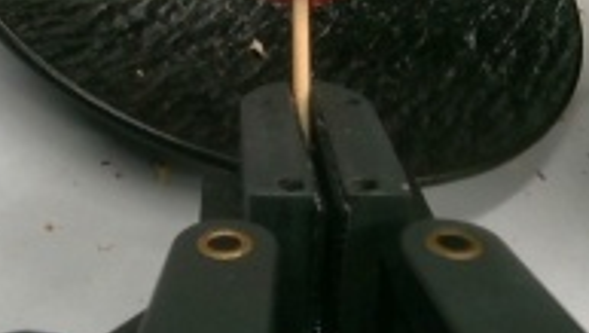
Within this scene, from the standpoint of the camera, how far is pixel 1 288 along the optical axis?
138 millimetres

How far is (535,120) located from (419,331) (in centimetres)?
13.4

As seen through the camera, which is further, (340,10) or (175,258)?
(340,10)

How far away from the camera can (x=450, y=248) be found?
0.075 metres

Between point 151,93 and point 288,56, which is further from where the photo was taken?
point 288,56

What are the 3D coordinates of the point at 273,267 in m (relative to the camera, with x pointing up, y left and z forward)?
(-0.010, 0.002, 0.069)

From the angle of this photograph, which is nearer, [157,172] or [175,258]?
[175,258]

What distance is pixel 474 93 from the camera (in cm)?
19.6

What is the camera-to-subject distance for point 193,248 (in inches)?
2.80

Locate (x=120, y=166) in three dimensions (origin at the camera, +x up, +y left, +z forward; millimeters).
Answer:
(0, 44, 164)

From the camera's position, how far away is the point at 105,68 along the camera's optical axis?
156mm

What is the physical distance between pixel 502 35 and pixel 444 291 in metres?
0.169

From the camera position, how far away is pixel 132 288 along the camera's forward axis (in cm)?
14.8

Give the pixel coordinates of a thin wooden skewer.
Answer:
[297, 47]

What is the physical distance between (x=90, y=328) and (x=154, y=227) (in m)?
0.028

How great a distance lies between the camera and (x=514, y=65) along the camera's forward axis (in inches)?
8.17

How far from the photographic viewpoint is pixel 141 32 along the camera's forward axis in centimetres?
17.4

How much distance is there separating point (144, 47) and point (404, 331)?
0.118 meters
